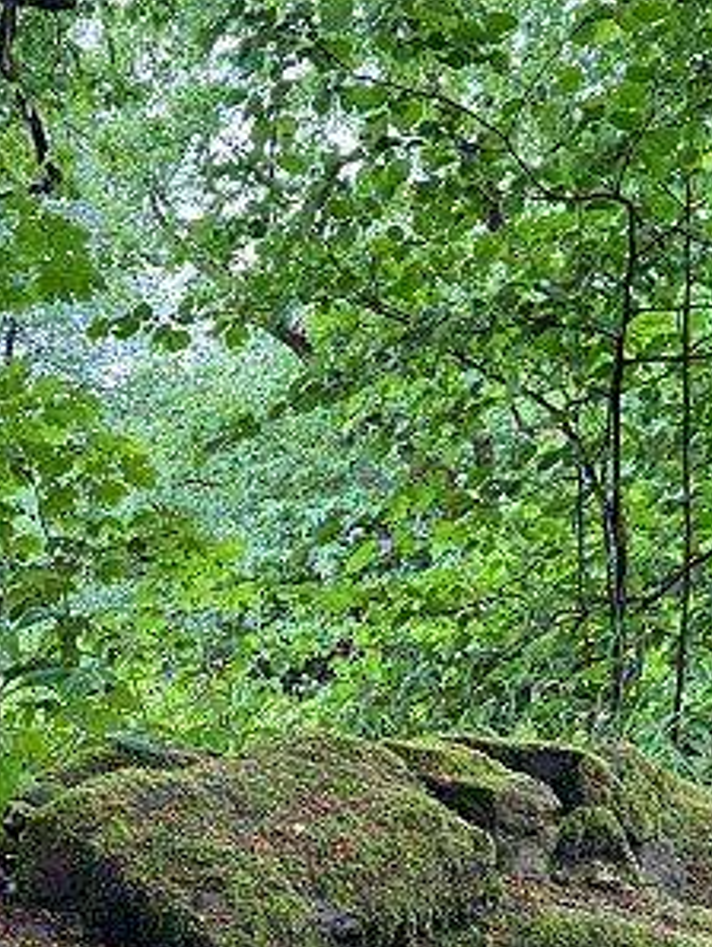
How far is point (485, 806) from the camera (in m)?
2.32
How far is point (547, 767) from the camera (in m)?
2.58
